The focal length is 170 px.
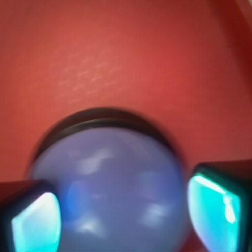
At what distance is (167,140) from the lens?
0.106 meters

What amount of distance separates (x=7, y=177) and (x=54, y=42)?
8.5cm

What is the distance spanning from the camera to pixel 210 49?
10.6 centimetres

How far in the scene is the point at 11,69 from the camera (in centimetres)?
9.6

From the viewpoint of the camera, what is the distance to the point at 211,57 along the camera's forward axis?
0.106 meters

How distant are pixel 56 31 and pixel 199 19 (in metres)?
0.087

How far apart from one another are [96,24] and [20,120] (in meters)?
0.071

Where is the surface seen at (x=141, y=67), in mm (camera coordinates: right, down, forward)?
(9, -35, 103)

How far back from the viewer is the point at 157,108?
105 millimetres

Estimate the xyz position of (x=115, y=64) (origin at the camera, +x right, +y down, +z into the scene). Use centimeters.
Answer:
(-0.6, -3.6, 10.1)

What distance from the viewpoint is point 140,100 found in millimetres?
103

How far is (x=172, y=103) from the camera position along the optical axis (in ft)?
0.345

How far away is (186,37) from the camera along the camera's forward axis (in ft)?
0.342

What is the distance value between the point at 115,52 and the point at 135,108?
0.115ft
